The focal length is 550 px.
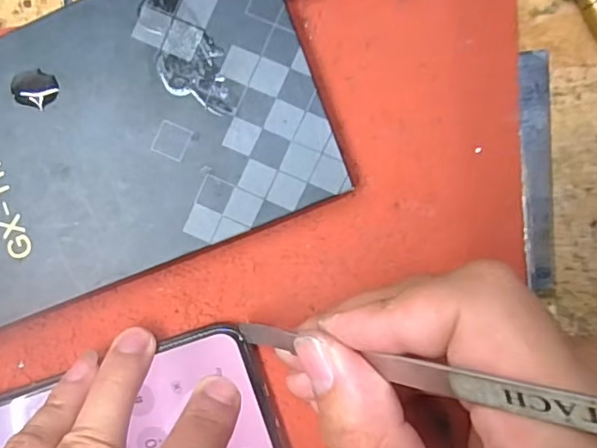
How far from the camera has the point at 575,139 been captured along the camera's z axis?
8.62 inches

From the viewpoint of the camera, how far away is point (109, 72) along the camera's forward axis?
0.189 m

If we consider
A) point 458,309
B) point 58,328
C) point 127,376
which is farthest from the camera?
point 58,328

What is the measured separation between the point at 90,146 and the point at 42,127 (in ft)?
0.063

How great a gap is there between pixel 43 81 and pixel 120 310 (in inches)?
3.47

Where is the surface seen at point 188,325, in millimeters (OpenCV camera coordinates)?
(-43, 39, 203)

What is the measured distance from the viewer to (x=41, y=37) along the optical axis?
189 millimetres

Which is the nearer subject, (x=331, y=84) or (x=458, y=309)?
(x=458, y=309)

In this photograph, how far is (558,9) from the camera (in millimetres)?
220

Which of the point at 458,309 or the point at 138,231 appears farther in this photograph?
the point at 138,231

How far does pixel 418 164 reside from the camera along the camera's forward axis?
211 mm

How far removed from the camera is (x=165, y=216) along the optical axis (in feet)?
0.619

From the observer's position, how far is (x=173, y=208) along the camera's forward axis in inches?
7.44

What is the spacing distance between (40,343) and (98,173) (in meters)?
0.072

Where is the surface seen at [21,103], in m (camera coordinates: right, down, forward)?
(-0.100, -0.043, 0.187)

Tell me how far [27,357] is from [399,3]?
0.632 ft

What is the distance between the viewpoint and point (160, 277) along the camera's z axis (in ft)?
0.667

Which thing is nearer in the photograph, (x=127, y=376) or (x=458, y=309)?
(x=458, y=309)

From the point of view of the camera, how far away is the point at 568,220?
0.713 feet

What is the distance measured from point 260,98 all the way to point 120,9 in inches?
2.30

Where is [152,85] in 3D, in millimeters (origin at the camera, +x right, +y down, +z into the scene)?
(-52, -48, 190)

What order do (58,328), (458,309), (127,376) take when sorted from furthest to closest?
(58,328) → (127,376) → (458,309)

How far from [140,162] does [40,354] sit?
0.285 feet
